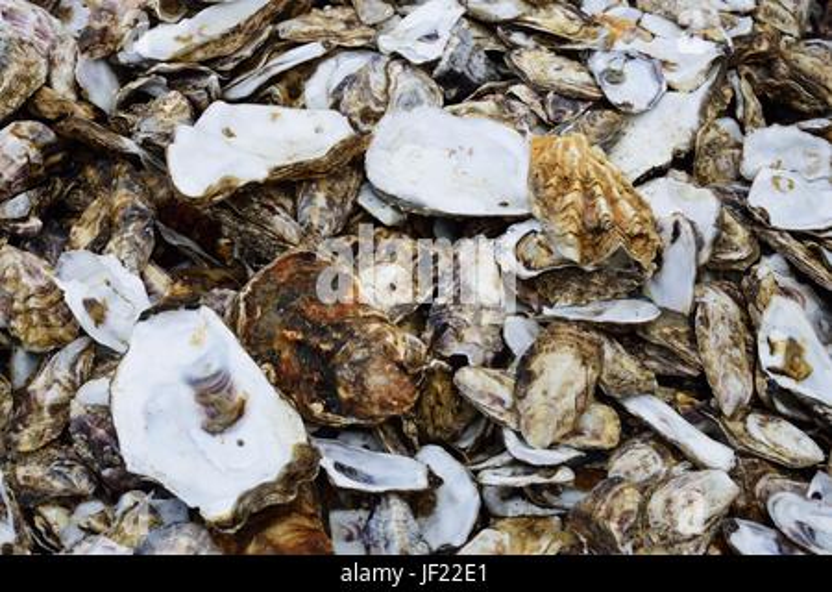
gripper aperture needed for the orange-tinged oyster shell at <588, 204>? Use centimetres. Round it. Say it as you would aloud.
Answer: Five centimetres
How long would the brown oyster shell at <326, 346> be if I held it up to a ruler? Use centimetres. Round it. Say it as you would aloud.
Answer: Ten centimetres
Confirm or deny: the broken shell fragment at <204, 454> is wider than 4 centimetres.
Answer: Yes
How much length does the orange-tinged oyster shell at <588, 204> have? Use centimetres. Round it. Say it as you would aloud.
Answer: Nine centimetres
how far is it the brown oyster shell at <326, 346> to the broken shell fragment at <204, 454>
Use centimetres. Round it. Say it as you would aloud.
Answer: Eight centimetres
